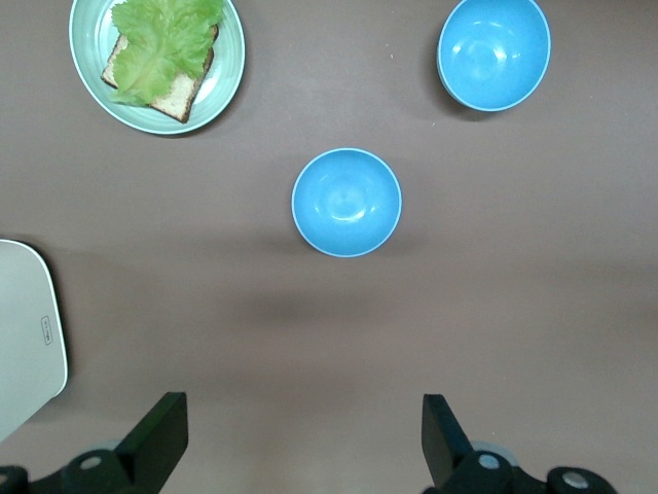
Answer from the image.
quick one: does the green plate @ [93, 31] move right or left to get to the bowl @ [345, 192]?
=> Right.
From this view, does the bowl @ [345, 192] appear wider than 30 cm?
=> No.
With respect to the picture, does the green plate @ [93, 31] head down or up to reach the bowl @ [345, 192]?
=> Down.
